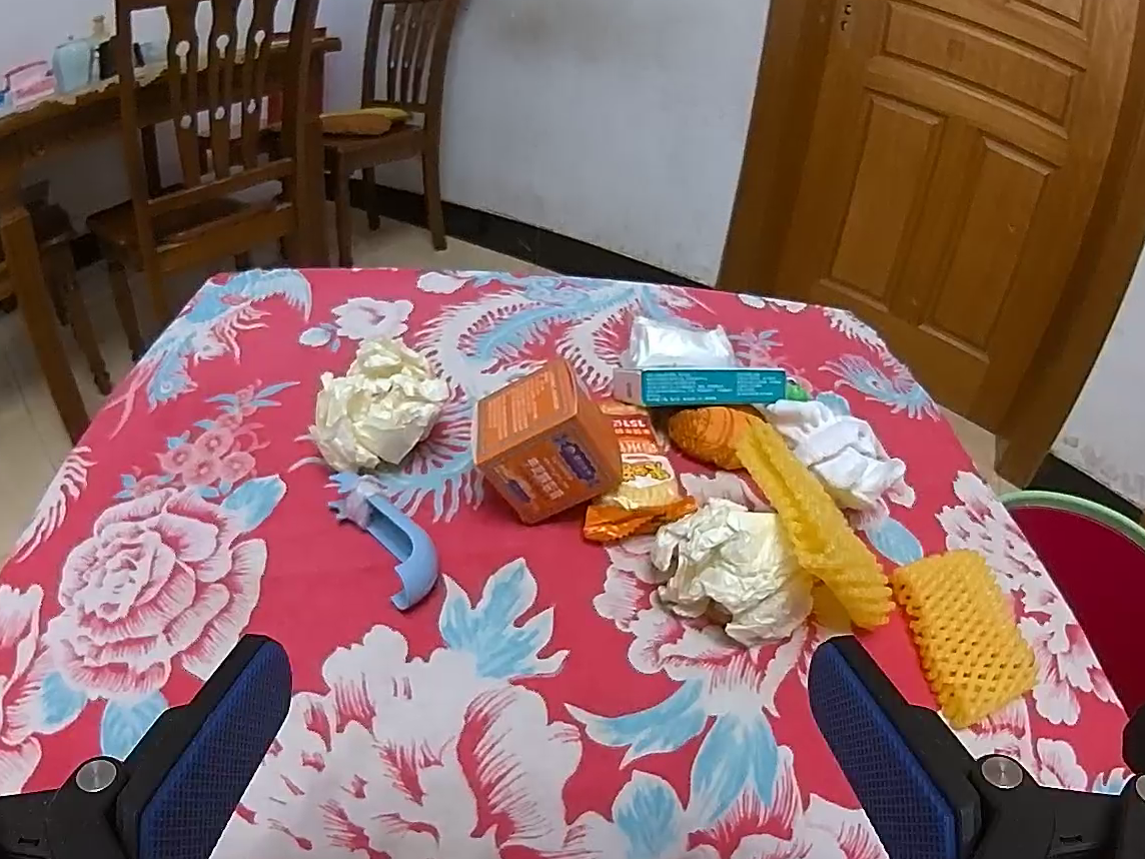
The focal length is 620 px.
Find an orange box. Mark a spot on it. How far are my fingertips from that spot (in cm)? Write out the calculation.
Where the fingertips would meet: pixel (555, 623), depth ≈ 13.1 cm
Orange box: pixel (544, 443), depth ≈ 25.0 cm
Forward = object depth - fingertip depth = 25.0 - 13.1 = 11.9 cm
Right of the fingertips ≈ -0.4 cm
Down from the fingertips ≈ -4.3 cm
Distance = √(forward² + right² + down²) = √(11.9² + (-0.4)² + (-4.3)²) = 12.7 cm
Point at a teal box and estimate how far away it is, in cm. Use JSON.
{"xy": [633, 384], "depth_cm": 32.9}
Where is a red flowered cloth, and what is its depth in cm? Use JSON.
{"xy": [544, 827], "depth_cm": 17.7}
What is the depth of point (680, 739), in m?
0.206
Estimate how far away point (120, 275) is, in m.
1.158
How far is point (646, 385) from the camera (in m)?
0.321
